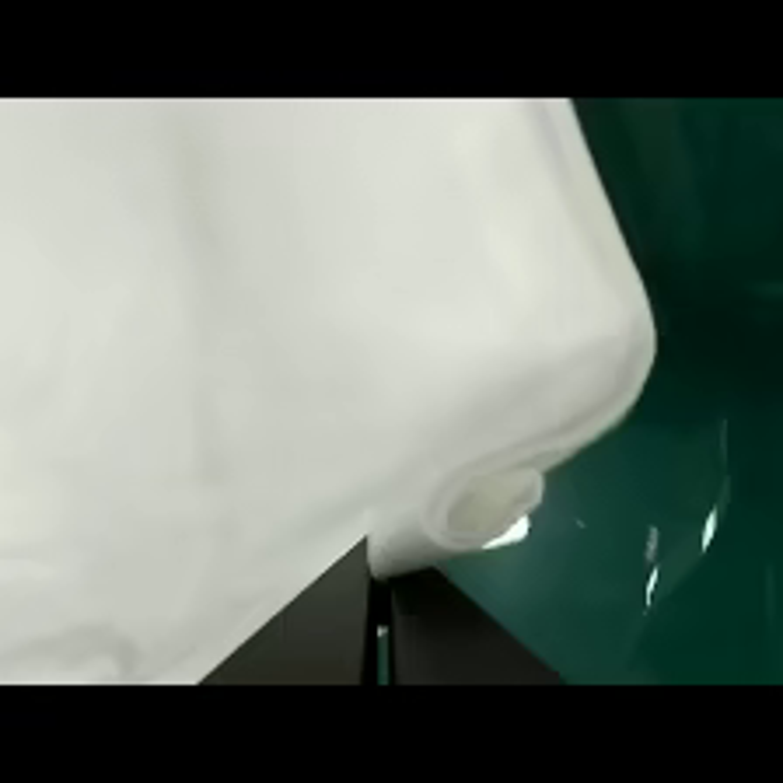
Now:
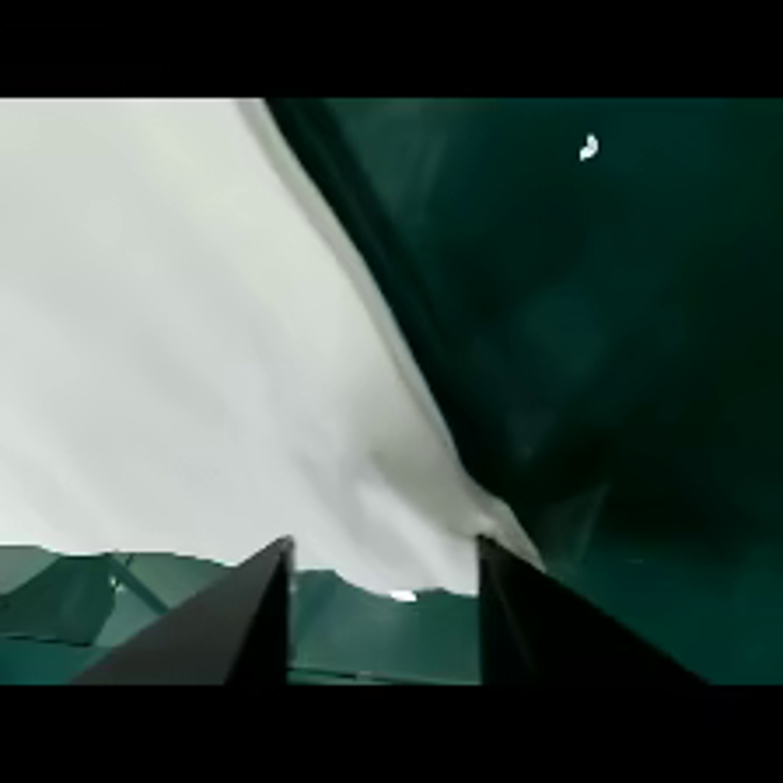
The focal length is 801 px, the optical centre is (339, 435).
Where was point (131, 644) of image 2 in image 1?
on the gripper
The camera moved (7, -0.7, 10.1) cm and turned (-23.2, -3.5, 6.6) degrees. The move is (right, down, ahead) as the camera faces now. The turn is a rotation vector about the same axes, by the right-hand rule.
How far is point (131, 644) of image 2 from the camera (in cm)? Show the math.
In image 1: it moves with the camera, so can't triangulate
Depth by eye ≈ 11.7 cm
